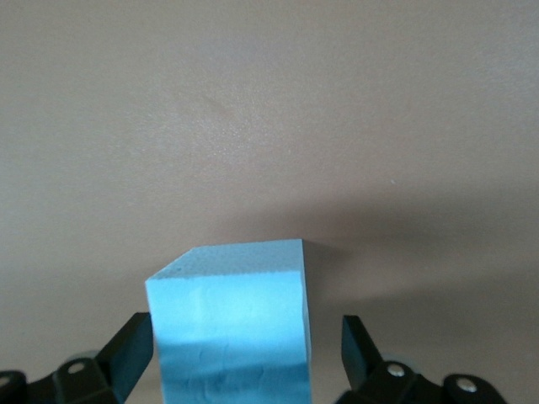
The gripper needs to line up with the block; what side-to-side move does that take in millimetres? No need to be exact. -> Left 4mm
The block - up or down from the gripper axis in the wrist image? -> Up
